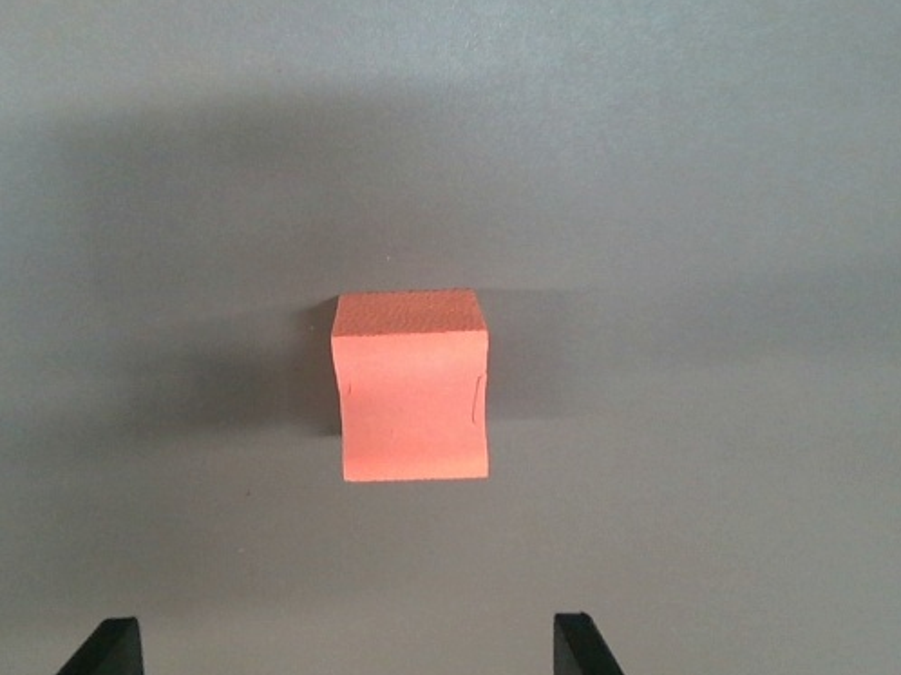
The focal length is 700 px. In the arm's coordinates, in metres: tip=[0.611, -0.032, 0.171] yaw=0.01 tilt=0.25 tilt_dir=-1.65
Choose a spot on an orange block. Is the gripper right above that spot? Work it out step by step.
Orange block: pixel (409, 350)
Going straight down, the gripper lands at: (372, 409)
Gap right in the image: about 0.015 m
Gap up in the image: about 0.024 m
Image right, in the arm's axes = (cos(yaw), sin(yaw)) = (cos(0.01), sin(0.01)) = (1.000, 0.010)
Image up, in the arm's axes = (-sin(yaw), cos(yaw)) = (-0.010, 1.000)
Move = gap right * image right + gap up * image up = 0.015 * (1.000, 0.010) + 0.024 * (-0.010, 1.000) = (0.015, 0.024) m
Target = tip + move = (0.611, -0.032) + (0.015, 0.024) = (0.626, -0.008) m
Length of the move = sqrt(0.015^2 + 0.024^2) = 0.028 m
Lined up (within 0.02 m)? 0.028 >= 0.02, so no
